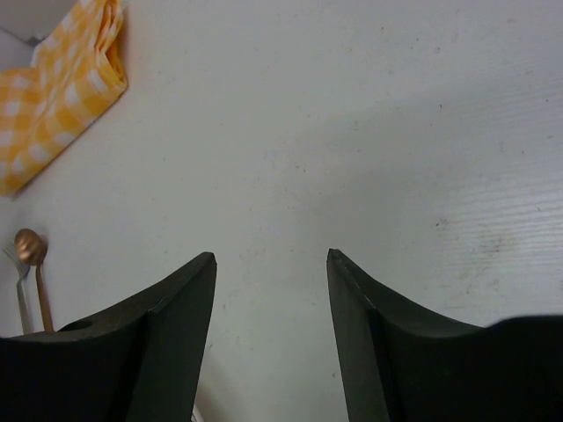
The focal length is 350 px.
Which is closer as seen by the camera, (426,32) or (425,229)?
(425,229)

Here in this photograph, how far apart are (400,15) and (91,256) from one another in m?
0.395

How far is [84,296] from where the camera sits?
1.275ft

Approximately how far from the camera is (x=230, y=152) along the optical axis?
12.57 inches

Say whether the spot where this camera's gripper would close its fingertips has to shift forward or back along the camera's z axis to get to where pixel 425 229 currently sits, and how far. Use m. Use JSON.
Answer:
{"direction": "forward", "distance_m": 0.065}

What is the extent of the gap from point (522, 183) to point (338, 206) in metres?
0.111

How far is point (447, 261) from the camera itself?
0.204 m

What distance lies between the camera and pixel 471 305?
19.2cm

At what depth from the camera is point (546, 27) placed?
0.205 m

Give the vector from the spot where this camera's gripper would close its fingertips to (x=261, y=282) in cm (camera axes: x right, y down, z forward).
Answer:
(-1.1, 3.4, 12.0)

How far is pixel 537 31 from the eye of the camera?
20.7 cm

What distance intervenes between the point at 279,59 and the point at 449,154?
17.8 cm

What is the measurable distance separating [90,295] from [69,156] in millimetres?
221

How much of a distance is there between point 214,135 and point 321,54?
124 millimetres

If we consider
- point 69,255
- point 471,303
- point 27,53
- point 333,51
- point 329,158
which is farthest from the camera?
point 27,53

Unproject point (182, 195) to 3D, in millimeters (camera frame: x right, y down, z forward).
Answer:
(-99, -18, 341)

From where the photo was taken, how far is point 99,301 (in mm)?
372

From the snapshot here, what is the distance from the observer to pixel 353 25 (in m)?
0.280

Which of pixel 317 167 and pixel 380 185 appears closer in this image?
pixel 380 185

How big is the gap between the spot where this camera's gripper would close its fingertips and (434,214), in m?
0.119

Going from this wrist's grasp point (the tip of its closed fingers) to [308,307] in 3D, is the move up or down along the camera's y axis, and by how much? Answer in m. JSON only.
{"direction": "down", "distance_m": 0.046}

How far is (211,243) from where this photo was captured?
30.5 centimetres

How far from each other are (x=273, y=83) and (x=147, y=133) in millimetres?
171

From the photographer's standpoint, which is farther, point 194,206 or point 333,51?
point 194,206

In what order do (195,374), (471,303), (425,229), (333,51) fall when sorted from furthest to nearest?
(333,51)
(425,229)
(471,303)
(195,374)

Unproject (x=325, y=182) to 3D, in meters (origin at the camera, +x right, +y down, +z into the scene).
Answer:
(0.031, -0.023, 0.260)

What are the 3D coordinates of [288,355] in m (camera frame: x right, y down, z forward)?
(0.004, 0.099, 0.243)
